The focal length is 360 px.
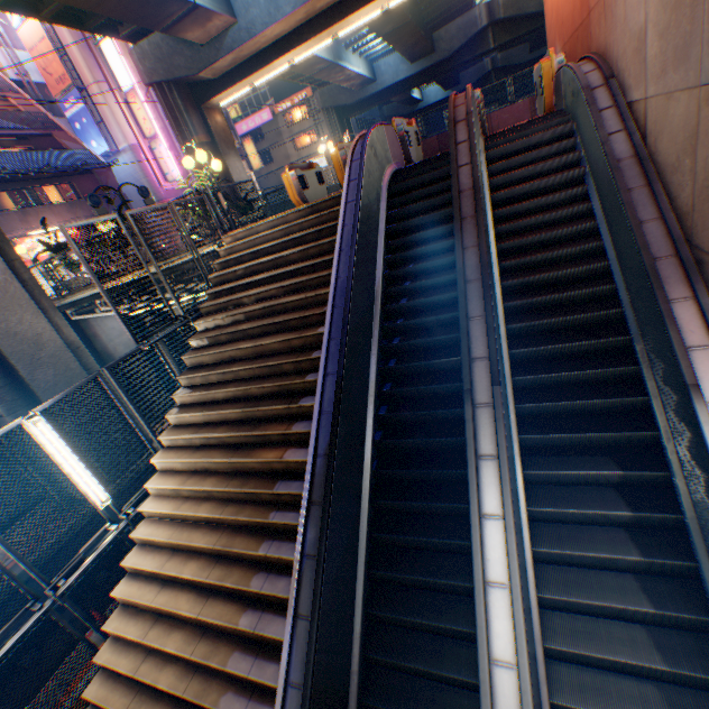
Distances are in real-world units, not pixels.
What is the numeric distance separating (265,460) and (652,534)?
4883 mm

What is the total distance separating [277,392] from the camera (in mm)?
6365

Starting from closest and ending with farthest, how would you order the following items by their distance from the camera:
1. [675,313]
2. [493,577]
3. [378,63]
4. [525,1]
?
[493,577]
[675,313]
[525,1]
[378,63]

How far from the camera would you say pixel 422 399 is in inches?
218

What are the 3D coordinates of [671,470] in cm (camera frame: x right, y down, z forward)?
(330, 121, 374)

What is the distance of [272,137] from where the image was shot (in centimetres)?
5020

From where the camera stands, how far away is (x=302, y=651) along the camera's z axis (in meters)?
3.65

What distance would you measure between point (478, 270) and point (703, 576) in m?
3.78

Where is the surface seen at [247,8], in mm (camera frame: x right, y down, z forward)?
(-4452, -14381, 14972)

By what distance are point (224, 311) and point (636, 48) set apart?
7.95 meters

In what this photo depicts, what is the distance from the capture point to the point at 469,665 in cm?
386

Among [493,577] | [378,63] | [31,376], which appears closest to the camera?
[493,577]

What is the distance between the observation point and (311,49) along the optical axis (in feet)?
55.5

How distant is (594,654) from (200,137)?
23.7 metres

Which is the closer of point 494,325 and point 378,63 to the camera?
point 494,325

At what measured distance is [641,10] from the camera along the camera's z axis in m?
4.30

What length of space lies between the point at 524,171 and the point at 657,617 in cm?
636

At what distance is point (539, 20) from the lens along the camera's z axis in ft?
94.7

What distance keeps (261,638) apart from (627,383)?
5.69m

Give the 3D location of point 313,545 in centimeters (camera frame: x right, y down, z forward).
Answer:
(-46, 217, 406)

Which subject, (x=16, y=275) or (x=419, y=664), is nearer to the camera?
(x=419, y=664)

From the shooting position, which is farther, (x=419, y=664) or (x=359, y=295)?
(x=359, y=295)

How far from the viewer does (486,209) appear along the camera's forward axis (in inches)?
239
